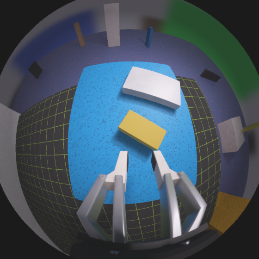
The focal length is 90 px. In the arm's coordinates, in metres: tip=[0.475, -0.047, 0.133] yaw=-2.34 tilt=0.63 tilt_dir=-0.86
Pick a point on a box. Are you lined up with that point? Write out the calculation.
Box: pixel (142, 130)
Spot straight below the gripper: (135, 154)
Error right in the image ≈ 0.012 m
Error up in the image ≈ 0.044 m
Image right, in the arm's axes = (cos(yaw), sin(yaw)) = (cos(-2.34), sin(-2.34)) = (-0.696, -0.718)
Image up, in the arm's axes = (-sin(yaw), cos(yaw)) = (0.718, -0.696)
Move = error right × image right + error up × image up = 0.012 × (-0.696, -0.718) + 0.044 × (0.718, -0.696) = (0.023, -0.039) m
New position = tip + move = (0.475, -0.047) + (0.023, -0.039) = (0.498, -0.086) m
Distance to move = √(0.023² + (-0.039)²) = 0.045 m
Lined up (within 0.02 m)? 0.045 ≥ 0.02, so no
